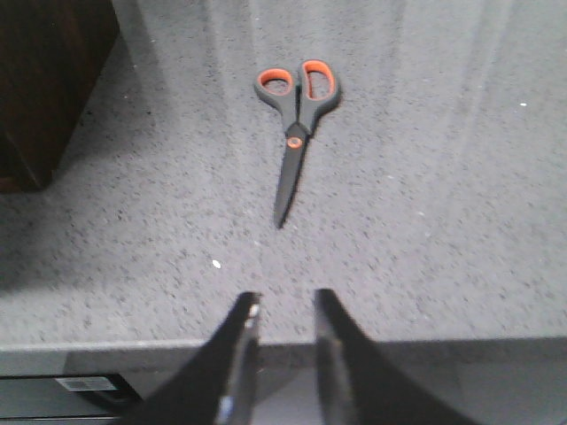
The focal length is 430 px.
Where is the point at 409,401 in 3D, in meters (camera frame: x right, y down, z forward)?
(0.019, 0.030, 0.067)

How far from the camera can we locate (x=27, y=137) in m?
0.310

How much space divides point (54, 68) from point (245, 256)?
0.222 metres

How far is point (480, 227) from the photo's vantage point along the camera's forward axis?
0.959 ft

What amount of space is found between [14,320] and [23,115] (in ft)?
0.459

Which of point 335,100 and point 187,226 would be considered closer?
point 187,226

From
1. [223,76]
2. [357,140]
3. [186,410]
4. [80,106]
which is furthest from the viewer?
[223,76]

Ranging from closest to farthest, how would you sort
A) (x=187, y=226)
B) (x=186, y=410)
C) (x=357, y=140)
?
(x=186, y=410), (x=187, y=226), (x=357, y=140)

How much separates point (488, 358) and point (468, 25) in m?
0.365

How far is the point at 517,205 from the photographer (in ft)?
0.997

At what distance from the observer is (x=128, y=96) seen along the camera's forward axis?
0.409 m

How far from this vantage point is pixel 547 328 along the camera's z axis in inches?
9.66

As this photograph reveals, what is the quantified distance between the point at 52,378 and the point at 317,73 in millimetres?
327

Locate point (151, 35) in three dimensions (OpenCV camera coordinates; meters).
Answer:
(-0.151, -0.186, 0.484)

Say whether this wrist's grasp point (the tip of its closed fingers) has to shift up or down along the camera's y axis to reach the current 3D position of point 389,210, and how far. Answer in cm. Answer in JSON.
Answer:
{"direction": "up", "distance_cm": 2.7}

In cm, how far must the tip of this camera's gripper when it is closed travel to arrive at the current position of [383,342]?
14.6

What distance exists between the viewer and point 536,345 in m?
0.249

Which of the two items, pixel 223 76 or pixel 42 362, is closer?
pixel 42 362

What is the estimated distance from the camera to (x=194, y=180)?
0.333m

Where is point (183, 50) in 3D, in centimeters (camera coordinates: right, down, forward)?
(-10.9, -16.3, 46.3)

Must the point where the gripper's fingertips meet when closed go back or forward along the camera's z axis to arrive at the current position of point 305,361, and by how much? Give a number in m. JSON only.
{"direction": "forward", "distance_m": 0.139}

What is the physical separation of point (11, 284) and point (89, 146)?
0.130m

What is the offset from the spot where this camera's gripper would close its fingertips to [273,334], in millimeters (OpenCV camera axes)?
(-8, 43, 132)

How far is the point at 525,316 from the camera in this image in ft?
0.822

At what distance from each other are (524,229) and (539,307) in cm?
5.7

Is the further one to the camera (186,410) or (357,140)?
(357,140)

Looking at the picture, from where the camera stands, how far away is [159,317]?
25.9 centimetres
